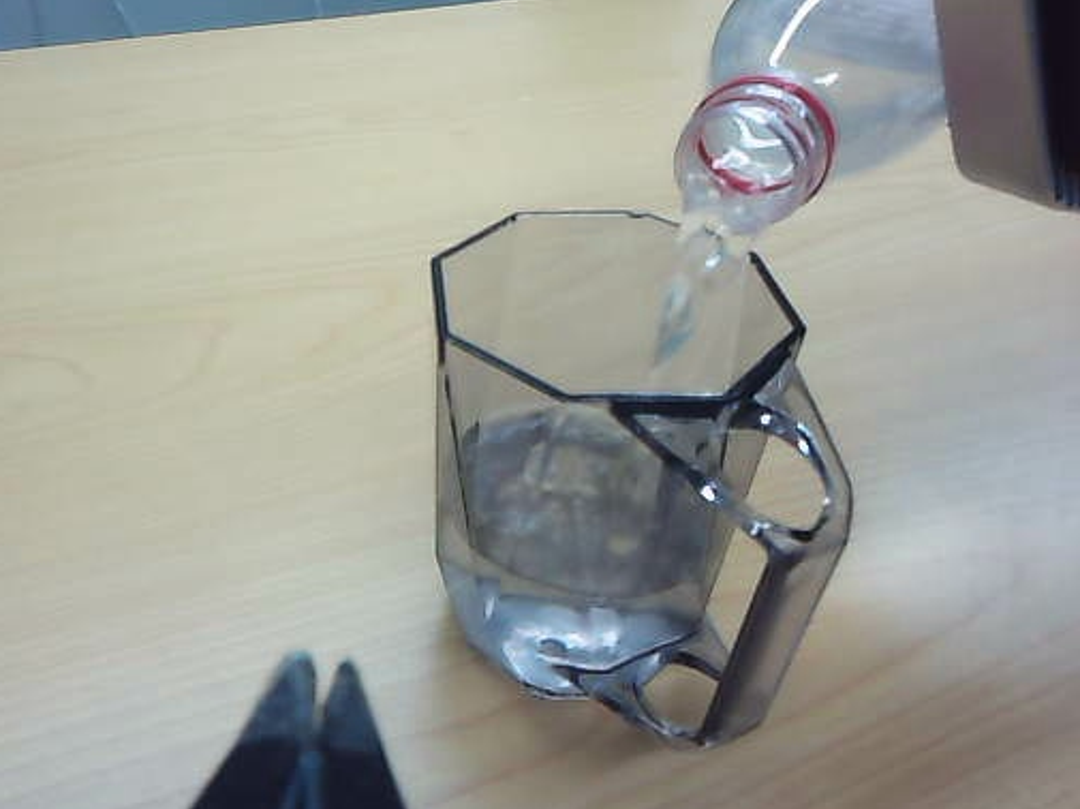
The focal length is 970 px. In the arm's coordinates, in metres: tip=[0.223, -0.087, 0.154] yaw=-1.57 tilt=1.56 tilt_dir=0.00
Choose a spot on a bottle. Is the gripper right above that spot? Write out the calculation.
Bottle: pixel (828, 82)
Where the gripper would land: below the picture
Gap right in the picture ≈ 0.100 m
Gap up in the picture ≈ 0.150 m
Picture right, in the arm's axes = (cos(yaw), sin(yaw)) = (cos(-1.57), sin(-1.57)) = (0.001, -1.000)
Picture up, in the arm's axes = (-sin(yaw), cos(yaw)) = (1.000, 0.001)
Move = gap right × picture right + gap up × picture up = 0.100 × (0.001, -1.000) + 0.150 × (1.000, 0.001) = (0.150, -0.100) m
Target = tip + move = (0.223, -0.087) + (0.150, -0.100) = (0.373, -0.187) m
Distance to move = √(0.150² + (-0.100)²) = 0.180 m
Lined up (within 0.02 m)? 0.180 ≥ 0.02, so no
